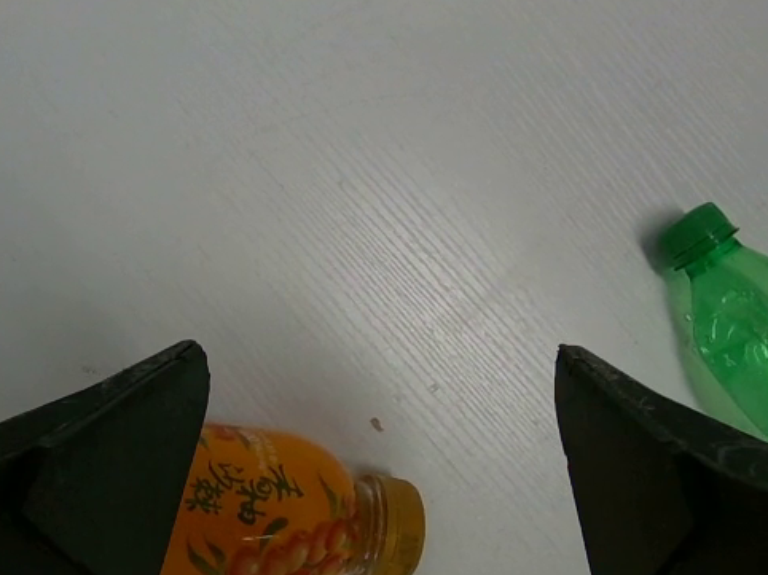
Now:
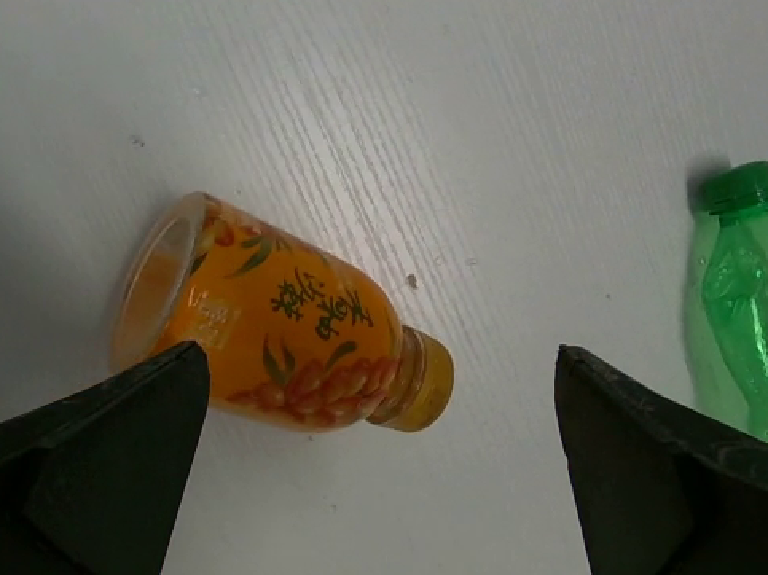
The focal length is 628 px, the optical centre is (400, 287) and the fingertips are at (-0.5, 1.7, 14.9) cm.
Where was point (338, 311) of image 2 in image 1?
[261, 491]
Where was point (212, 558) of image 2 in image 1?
out of view
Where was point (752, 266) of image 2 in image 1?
[750, 304]
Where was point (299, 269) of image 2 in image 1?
[213, 461]
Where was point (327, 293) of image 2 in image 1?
[246, 477]
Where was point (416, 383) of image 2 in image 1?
[380, 534]
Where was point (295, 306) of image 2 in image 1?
[212, 500]
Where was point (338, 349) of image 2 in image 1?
[267, 529]
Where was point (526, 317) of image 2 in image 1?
[510, 427]
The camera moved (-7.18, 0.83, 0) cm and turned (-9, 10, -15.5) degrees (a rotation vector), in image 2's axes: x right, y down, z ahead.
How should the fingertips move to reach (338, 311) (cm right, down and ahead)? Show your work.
In image 1: (261, 491)
Lens distortion: small
With the camera's turn undone = (261, 491) rotated by (9, -10, 15.5) degrees = (109, 336)
Parallax in x = 109 − 338 = -229 px
Pixels from centre = 109 − 400 = -291 px
Depth = (focal length × move right − pixels from centre × move ahead) ÷ parallax = (628 × (-7.18) − (-291) × 0) ÷ (-229) = (-4509.04 − 0) ÷ (-229) = -4509.04 ÷ (-229) = 19.7 cm
Right of the camera = (x − centre x) × depth ÷ focal length = (338 − 400) × 19.7 ÷ 628 = -1.9 cm
Down from the camera = (y − centre y) × depth ÷ focal length = (311 − 287) × 19.7 ÷ 628 = 0.8 cm
From the fingertips = (right, down, depth) − fingertips = (-1.9, 0.8, 19.7) − (-0.5, 1.7, 14.9) = (-1.4, -0.9, 4.8) cm
Would the fingertips close on that exact spot? no
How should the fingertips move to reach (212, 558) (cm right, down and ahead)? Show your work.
In image 1: out of view, so can't triangulate
Depth ≈ 25.7 cm
Right of the camera ≈ -7.8 cm
Down from the camera ≈ 11.2 cm
From the fingertips = (right, down, depth) − fingertips = (-7.8, 11.2, 25.7) − (-0.5, 1.7, 14.9) = (-7.3, 9.5, 10.8) cm
Would the fingertips close on that exact spot? no
